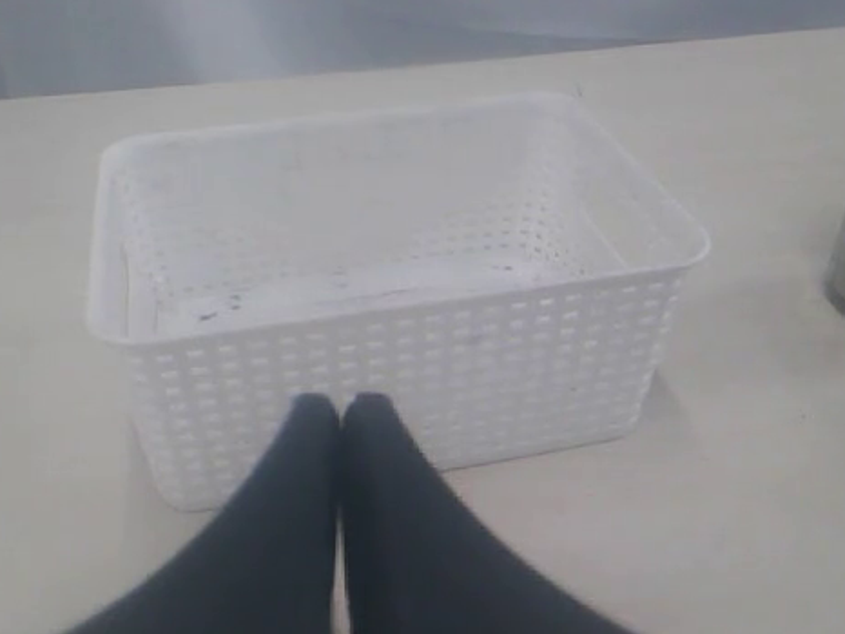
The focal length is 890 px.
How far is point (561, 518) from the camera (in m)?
0.328
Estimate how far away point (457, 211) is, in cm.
44.5
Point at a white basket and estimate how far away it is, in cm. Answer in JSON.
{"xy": [477, 261], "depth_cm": 45.5}
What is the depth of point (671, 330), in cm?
41.0
